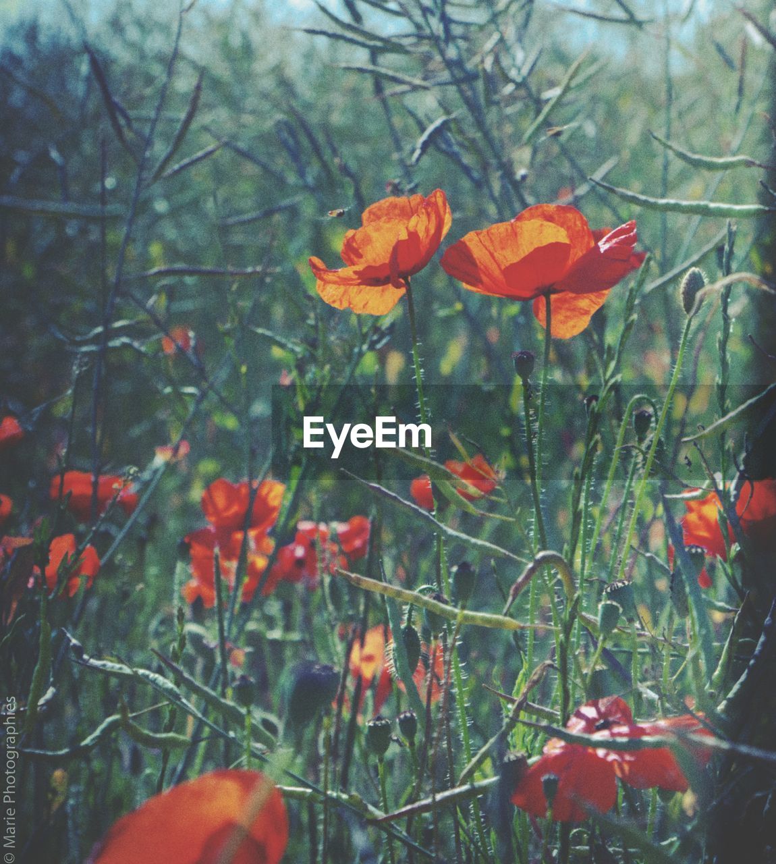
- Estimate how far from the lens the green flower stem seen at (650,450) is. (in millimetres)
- 468 mm
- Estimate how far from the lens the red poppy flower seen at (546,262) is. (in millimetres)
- 477 mm
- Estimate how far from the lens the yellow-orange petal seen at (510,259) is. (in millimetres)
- 484 mm
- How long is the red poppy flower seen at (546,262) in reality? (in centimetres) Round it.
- 7 cm
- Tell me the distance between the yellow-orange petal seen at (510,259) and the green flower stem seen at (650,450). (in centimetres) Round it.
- 9 cm
